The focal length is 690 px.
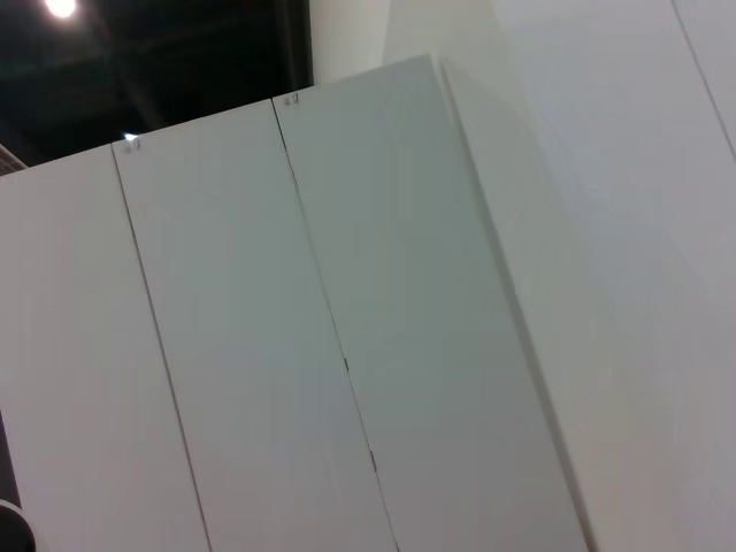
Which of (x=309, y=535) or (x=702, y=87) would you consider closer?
(x=702, y=87)

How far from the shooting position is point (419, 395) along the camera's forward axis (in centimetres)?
141.4

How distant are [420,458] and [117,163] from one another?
0.879m

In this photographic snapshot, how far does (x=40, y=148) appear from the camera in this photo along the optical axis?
544.3cm

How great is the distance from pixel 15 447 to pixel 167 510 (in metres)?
0.333

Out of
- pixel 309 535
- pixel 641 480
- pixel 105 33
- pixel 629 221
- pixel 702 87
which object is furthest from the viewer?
pixel 105 33

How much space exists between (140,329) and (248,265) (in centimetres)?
25.6

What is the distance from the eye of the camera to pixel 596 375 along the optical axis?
1.105 meters

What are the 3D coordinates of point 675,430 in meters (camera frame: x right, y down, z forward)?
(0.384, 0.195, 0.900)

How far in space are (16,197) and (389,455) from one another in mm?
945

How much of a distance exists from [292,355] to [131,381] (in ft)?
1.082

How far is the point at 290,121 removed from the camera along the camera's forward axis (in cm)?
148.2

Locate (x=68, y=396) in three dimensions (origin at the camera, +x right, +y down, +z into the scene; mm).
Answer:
(-622, 239, 1424)

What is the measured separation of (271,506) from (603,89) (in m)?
1.006

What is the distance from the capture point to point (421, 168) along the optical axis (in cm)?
146.1

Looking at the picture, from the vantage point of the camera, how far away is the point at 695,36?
0.643 metres

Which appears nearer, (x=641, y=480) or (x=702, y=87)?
(x=702, y=87)

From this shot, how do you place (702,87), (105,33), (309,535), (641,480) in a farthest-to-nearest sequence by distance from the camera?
(105,33)
(309,535)
(641,480)
(702,87)

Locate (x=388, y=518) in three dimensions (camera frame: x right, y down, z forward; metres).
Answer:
(0.025, 0.474, 1.383)

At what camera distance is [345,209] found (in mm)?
1453

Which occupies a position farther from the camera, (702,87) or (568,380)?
(568,380)

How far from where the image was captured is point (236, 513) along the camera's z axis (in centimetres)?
139.9

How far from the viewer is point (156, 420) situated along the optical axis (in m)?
1.416
